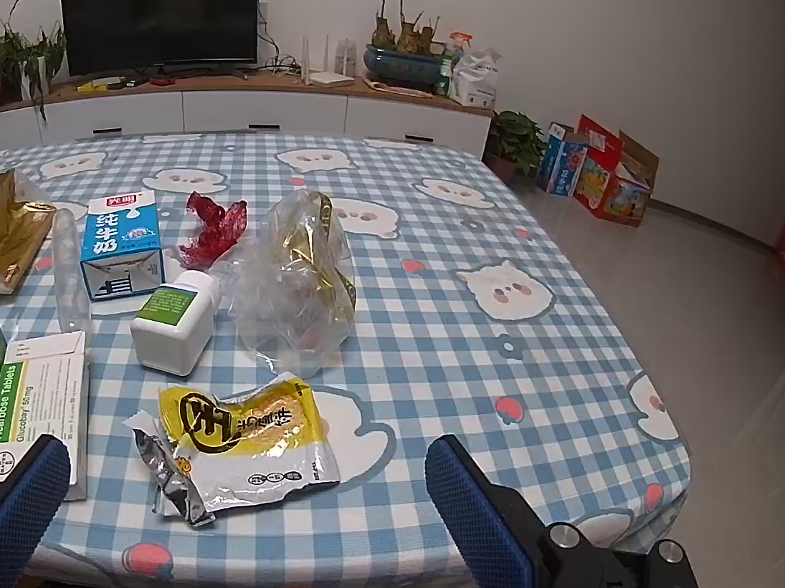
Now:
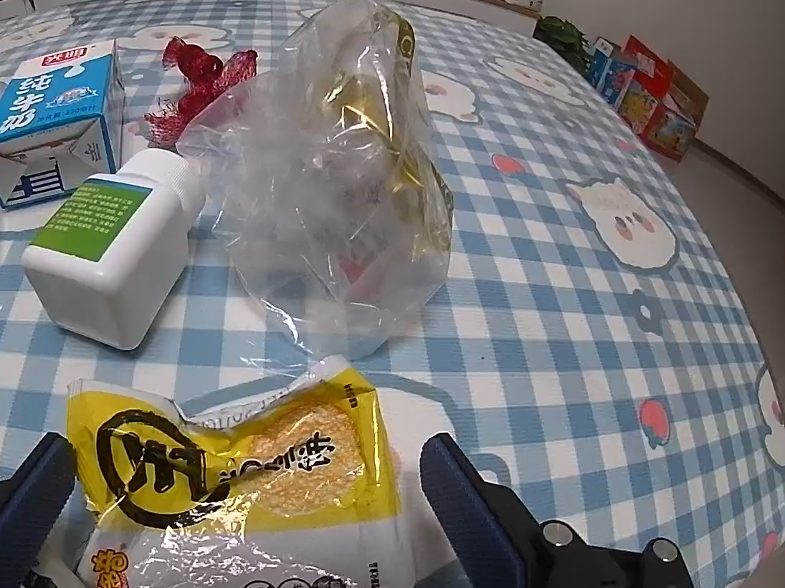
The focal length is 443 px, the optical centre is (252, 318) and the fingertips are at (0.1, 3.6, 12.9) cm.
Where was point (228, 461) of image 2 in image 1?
[240, 418]
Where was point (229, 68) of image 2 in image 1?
[229, 214]
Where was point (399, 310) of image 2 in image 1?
[328, 352]
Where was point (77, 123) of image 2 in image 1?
[145, 252]
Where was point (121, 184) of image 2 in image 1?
[180, 289]
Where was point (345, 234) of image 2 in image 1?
[295, 313]
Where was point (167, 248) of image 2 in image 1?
[204, 323]
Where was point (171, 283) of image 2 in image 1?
[204, 343]
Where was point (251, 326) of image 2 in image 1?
[248, 364]
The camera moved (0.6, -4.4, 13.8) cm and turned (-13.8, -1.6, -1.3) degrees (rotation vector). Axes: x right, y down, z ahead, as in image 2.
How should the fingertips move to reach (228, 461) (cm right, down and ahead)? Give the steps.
In image 1: (240, 418)
Lens distortion: small
With the camera's turn undone = (240, 418) rotated by (13.8, 1.6, 1.3) degrees = (252, 309)
Parallax in y = 309 - 461 = -152 px
Pixels from centre = 309 - 318 = -9 px
Depth = (focal length * move down - pixels from centre * move ahead) / parallax = (443 * (-4.4) - (-9) * 13.8) / (-152) = (-1949.2 - (-124.2)) / (-152) = -1825 / (-152) = 12.0 cm
Right of the camera = (x - centre x) * depth / focal length = (228 - 252) * 12.0 / 443 = -0.7 cm
Down from the camera = (y - centre y) * depth / focal length = (461 - 318) * 12.0 / 443 = 3.9 cm
From the fingertips = (right, down, depth) - fingertips = (-0.7, 3.9, 12.0) - (0.1, 3.6, 12.9) = (-0.8, 0.3, -0.9) cm
Is that point where the fingertips would close? yes
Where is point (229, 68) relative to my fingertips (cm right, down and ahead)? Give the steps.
In image 1: (229, 214)
Lens distortion: too large to triangulate
Estimated depth: about 22.5 cm
Right of the camera: about -1.3 cm
Down from the camera: about -14.4 cm
From the fingertips = (right, down, depth) - fingertips = (-1.3, -14.4, 22.5) - (0.1, 3.6, 12.9) = (-1.4, -18.0, 9.6) cm
Is that point where the fingertips would close? no
